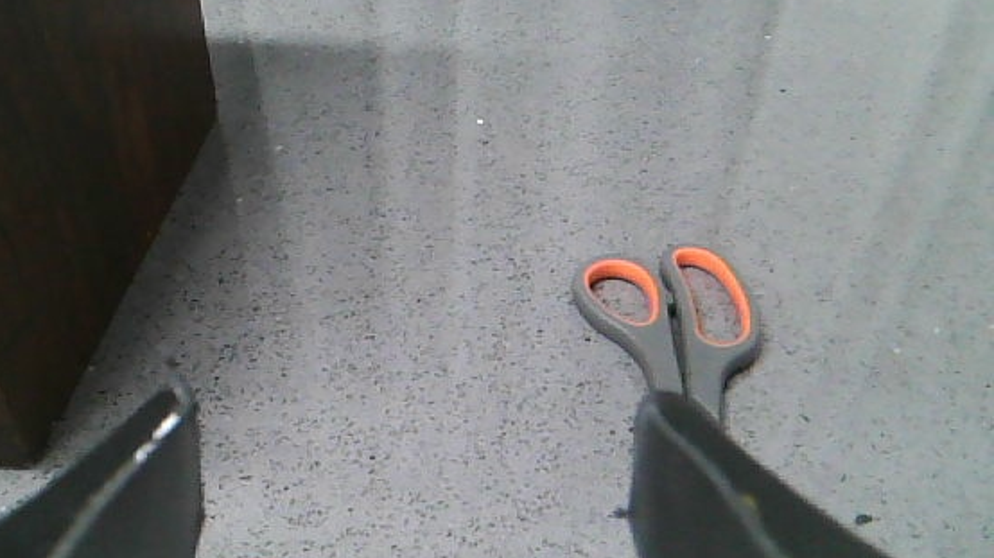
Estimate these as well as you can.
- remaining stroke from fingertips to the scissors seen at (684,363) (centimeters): 21.7
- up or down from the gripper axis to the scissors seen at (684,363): down
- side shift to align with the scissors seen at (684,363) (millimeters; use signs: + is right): 108
